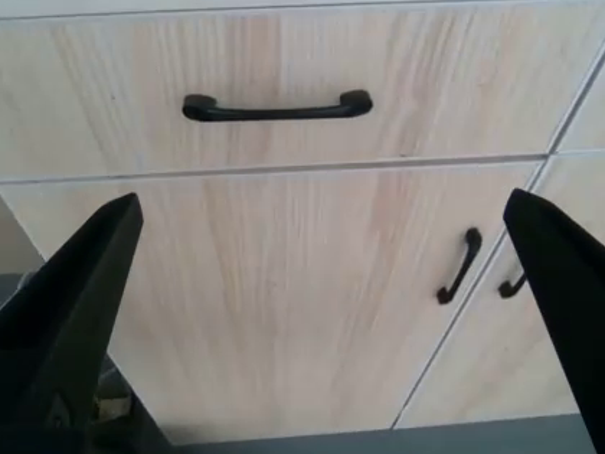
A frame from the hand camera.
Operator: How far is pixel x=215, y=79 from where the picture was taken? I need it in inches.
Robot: It's about 12 inches away.
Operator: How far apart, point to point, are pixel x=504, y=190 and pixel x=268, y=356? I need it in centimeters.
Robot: Approximately 45 centimeters.
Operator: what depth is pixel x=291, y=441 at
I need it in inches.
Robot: 41 inches or so.
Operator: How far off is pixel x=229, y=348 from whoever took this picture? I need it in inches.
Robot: Pixel x=229, y=348 sits about 28 inches away.
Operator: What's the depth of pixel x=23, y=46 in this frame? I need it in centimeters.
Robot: 28 centimeters from the camera.
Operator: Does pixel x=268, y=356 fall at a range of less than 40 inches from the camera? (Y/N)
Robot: Y
